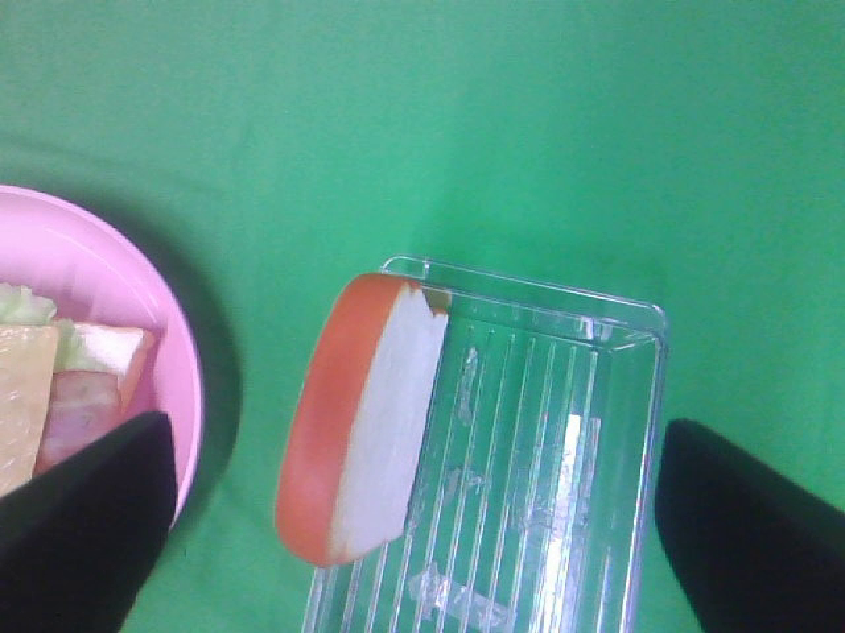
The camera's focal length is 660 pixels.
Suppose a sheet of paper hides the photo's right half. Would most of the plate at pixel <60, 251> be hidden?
no
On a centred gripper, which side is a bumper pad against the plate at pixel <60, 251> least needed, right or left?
right
